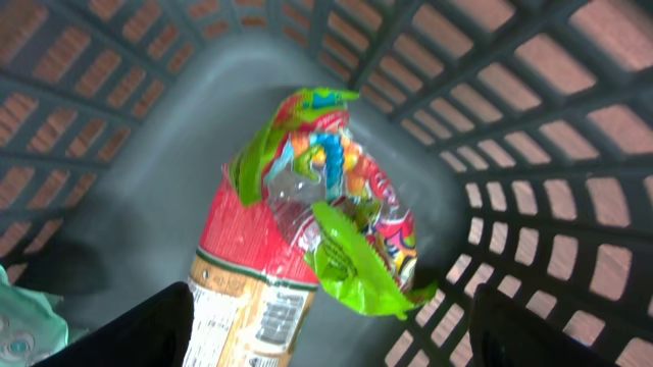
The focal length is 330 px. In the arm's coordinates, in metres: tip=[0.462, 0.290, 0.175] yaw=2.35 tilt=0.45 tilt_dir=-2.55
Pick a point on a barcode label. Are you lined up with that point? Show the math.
Barcode label: at (284, 300)
Where the gripper would land: (307, 226)
Offset right in the image ≈ -0.016 m
Offset up in the image ≈ -0.045 m
Image right, in the arm's axes = (cos(yaw), sin(yaw)) = (cos(2.35), sin(2.35)) = (-0.703, 0.711)
Image up, in the arm's axes = (-sin(yaw), cos(yaw)) = (-0.711, -0.703)
Move = offset right × image right + offset up × image up = -0.016 × (-0.703, 0.711) + (-0.045) × (-0.711, -0.703) = (0.043, 0.020) m
New position = tip + move = (0.462, 0.290) + (0.043, 0.020) = (0.505, 0.310) m
Distance to move = √(0.043² + 0.020²) = 0.047 m
Lined up (within 0.02 m)? 0.047 ≥ 0.02, so no
